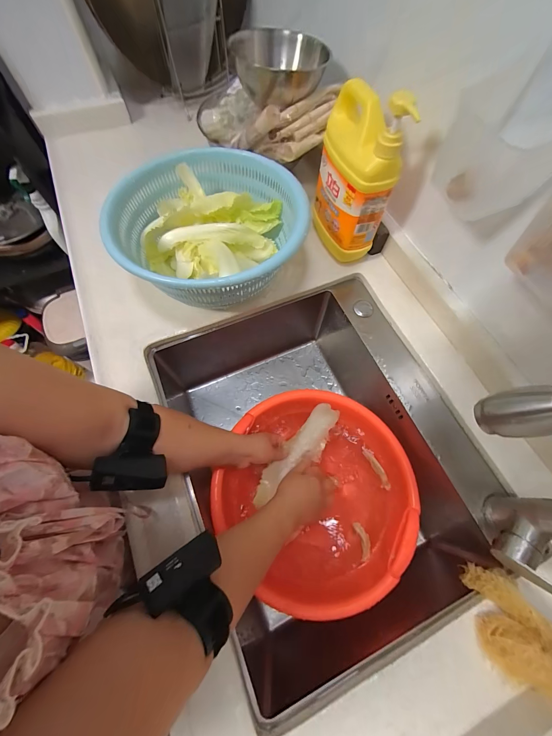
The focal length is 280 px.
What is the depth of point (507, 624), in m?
0.283
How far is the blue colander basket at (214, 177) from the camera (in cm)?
48.4
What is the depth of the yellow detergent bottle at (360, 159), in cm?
46.3
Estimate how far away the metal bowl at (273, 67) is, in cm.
48.6
